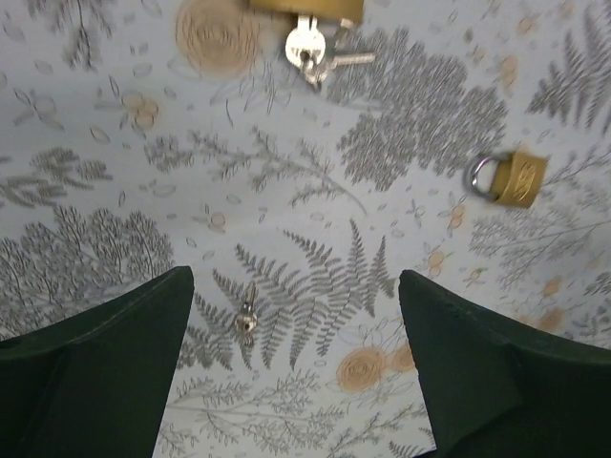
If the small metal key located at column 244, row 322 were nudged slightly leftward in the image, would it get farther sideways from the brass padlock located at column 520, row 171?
yes
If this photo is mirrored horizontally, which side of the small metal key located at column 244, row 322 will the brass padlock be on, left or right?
left
